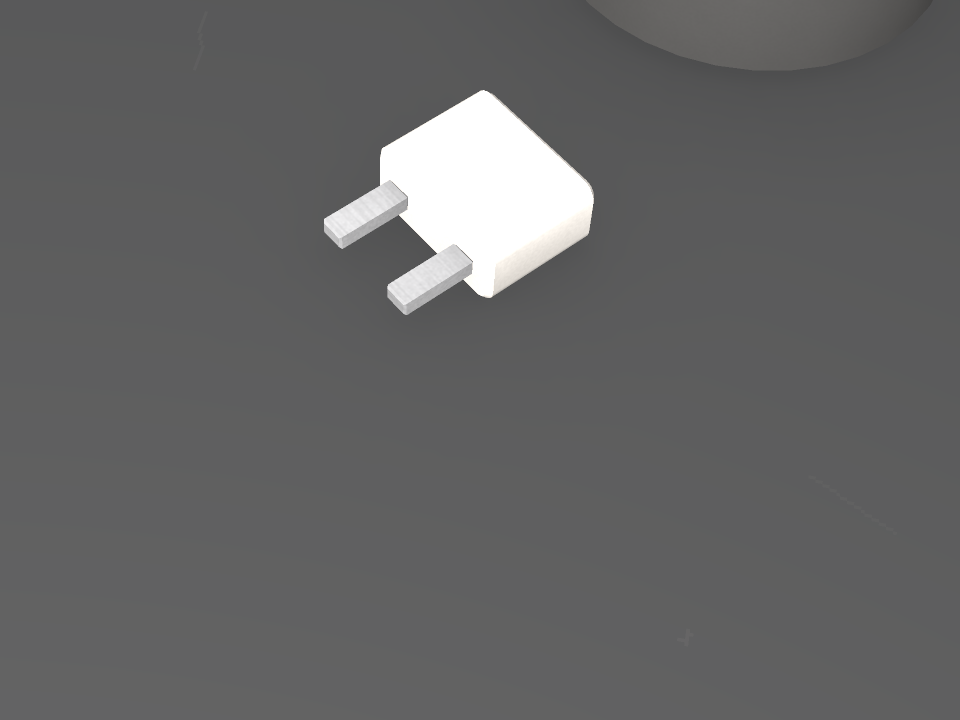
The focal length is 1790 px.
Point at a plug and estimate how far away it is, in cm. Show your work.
Position in the image: (472, 201)
Edges: (393, 142), (523, 276)
Size in the image = sqrt((523 - 393)^2 + (276 - 142)^2) = 187 px
True size: about 4.0 cm
Distance = focal length * true size / size in the image = 1790 * 4.0 / 187 = 38.3 cm
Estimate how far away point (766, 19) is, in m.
0.41
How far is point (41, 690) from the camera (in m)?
0.33
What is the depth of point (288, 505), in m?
0.35
